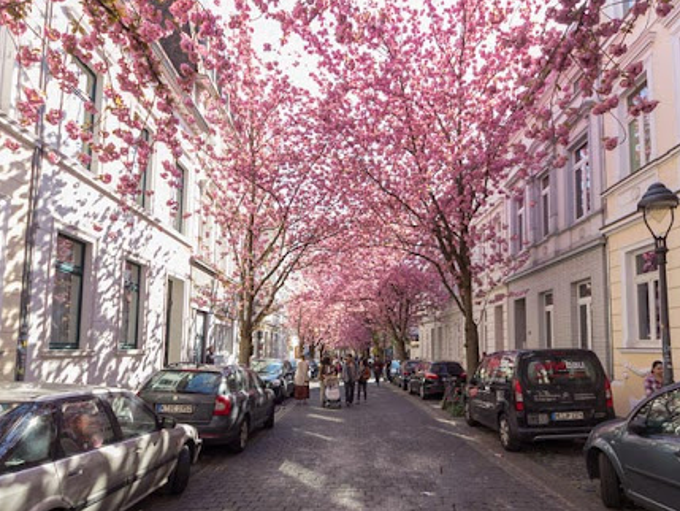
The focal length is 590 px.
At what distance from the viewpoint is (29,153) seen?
33.7 ft

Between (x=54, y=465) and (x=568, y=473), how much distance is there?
658 cm

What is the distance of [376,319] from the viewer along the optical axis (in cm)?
4276

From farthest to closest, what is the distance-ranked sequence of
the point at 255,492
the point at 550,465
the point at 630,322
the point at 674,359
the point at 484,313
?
the point at 484,313
the point at 630,322
the point at 674,359
the point at 550,465
the point at 255,492

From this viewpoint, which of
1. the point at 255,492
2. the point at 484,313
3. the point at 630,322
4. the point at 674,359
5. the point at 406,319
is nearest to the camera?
the point at 255,492

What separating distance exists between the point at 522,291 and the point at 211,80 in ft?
43.8

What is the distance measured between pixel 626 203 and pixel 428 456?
748cm

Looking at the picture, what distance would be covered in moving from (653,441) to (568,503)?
1.56 m

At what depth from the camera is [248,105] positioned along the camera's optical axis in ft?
62.3

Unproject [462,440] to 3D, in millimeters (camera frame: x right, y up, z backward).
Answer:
(2364, -3565, -11230)

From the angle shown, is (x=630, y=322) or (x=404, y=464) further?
(x=630, y=322)

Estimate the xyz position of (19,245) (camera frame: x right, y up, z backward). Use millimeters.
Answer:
(-5341, 173, -10073)

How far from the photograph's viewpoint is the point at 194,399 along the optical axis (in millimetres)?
9423

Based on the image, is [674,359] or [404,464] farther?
[674,359]

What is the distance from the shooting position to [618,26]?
5597 mm

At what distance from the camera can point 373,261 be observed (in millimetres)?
31060

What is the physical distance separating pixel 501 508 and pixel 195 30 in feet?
22.6

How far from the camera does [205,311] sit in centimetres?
2305

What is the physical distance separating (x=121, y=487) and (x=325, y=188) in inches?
575

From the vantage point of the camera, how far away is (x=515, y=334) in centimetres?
2216

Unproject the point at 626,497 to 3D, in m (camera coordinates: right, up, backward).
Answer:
(2.98, -2.51, -5.95)

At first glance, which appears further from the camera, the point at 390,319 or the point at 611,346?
the point at 390,319

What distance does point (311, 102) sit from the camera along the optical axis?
1682 centimetres
